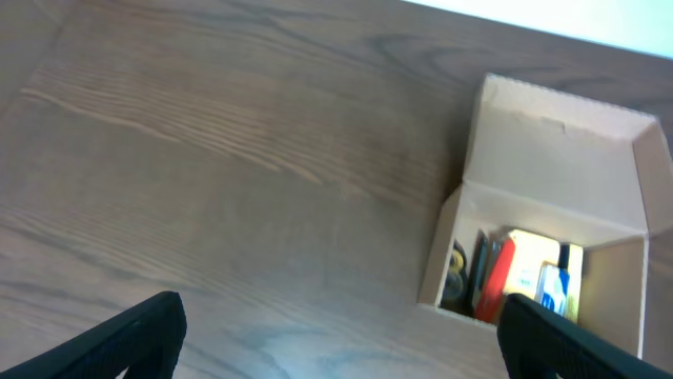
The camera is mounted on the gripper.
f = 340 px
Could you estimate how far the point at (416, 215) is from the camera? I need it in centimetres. 46.0
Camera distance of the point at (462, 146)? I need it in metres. 0.490
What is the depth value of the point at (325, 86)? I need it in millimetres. 526
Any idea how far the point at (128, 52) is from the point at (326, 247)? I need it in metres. 0.459
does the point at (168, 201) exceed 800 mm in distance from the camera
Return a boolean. false
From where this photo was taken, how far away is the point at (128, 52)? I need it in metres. 0.556
